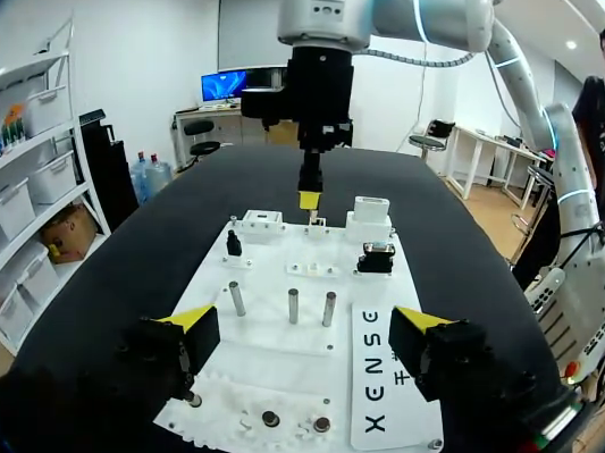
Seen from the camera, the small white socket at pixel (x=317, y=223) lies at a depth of 1 foot.
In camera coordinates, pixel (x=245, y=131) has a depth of 9 feet.
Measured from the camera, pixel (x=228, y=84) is 8 feet away.
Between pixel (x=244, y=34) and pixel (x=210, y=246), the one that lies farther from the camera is pixel (x=244, y=34).
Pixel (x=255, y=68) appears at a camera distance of 8 feet.
